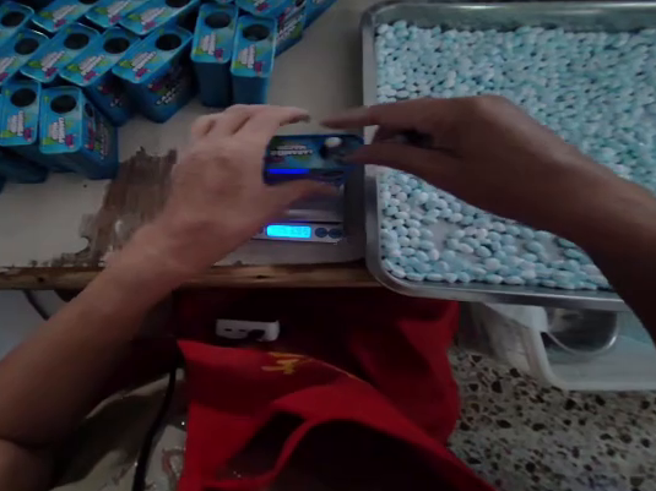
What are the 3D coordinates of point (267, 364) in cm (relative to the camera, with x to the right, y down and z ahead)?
(-5.0, 12.3, 33.1)

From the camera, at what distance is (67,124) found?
266mm

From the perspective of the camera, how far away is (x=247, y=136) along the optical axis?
22.5 cm

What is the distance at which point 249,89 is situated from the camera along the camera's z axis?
32.1 centimetres

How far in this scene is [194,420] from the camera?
23.3 cm

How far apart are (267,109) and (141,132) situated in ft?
0.66

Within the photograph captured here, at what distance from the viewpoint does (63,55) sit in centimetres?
26.8

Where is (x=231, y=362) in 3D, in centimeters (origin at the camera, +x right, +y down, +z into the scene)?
(-7.7, 12.1, 32.3)

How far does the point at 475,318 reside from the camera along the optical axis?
1.10 m

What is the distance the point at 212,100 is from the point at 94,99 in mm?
122

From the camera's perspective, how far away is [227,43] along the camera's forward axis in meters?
0.30

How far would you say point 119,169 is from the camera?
357mm

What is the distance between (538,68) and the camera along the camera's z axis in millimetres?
449

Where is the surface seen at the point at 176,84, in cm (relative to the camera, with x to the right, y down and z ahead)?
(-13.7, -20.0, 32.5)
